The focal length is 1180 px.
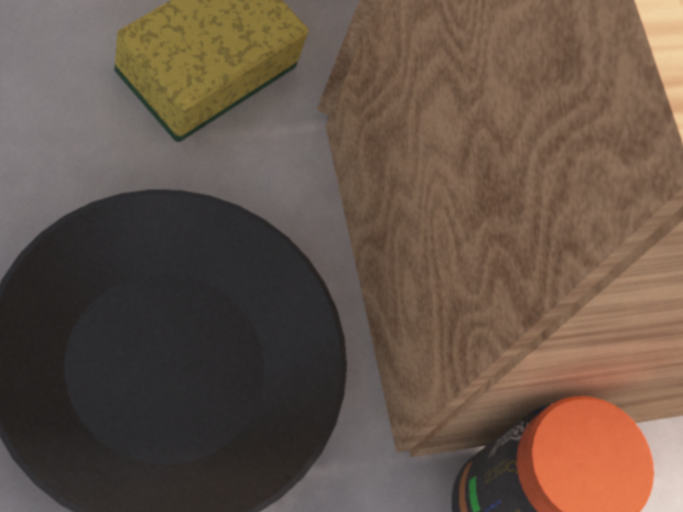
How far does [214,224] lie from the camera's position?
59.1 centimetres

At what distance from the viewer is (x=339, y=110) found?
620 millimetres

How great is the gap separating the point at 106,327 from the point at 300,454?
0.113 metres

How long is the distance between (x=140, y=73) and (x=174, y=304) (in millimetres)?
122

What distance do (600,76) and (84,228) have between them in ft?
0.988

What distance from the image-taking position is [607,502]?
1.598 ft

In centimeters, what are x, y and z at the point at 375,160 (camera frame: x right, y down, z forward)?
(1.6, -4.6, 57.1)

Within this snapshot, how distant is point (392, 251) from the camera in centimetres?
55.9

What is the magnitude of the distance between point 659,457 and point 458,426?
0.454 feet

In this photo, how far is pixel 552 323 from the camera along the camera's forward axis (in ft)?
1.372

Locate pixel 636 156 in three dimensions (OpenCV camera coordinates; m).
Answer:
(0.085, -0.028, 0.340)

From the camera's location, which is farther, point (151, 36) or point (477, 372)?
point (151, 36)

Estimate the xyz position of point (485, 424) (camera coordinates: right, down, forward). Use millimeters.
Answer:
(66, 78, 545)

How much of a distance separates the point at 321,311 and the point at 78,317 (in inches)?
4.65

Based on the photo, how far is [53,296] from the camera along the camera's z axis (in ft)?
1.855

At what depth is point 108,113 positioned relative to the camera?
2.045ft

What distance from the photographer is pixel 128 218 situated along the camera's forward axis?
58.2 cm

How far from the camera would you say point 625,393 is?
0.542m
